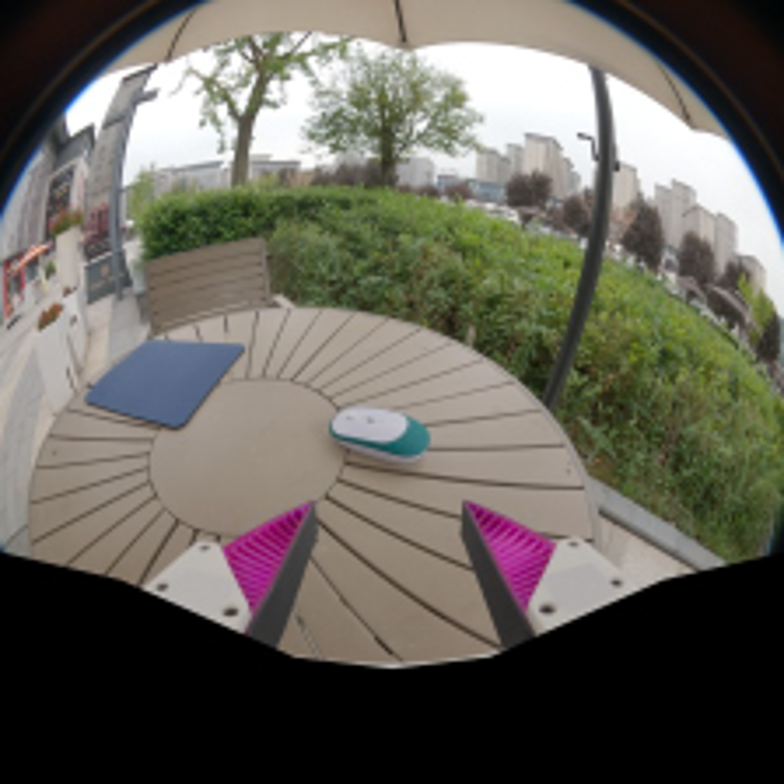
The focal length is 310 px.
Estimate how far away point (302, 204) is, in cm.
312.3
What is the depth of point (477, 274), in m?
1.784
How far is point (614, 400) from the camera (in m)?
1.232
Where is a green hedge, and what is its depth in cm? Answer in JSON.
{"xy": [635, 411], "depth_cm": 116.4}
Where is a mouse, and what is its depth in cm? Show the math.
Location: (393, 435)
Edge pixels: (333, 417), (426, 448)
Apparent size = √((426 − 333)² + (448 − 417)²) = 98 px
Actual size ≈ 10.1 cm
Distance from the camera = focal length × actual size / apparent size = 310 × 10.1 / 98 = 31.9 cm
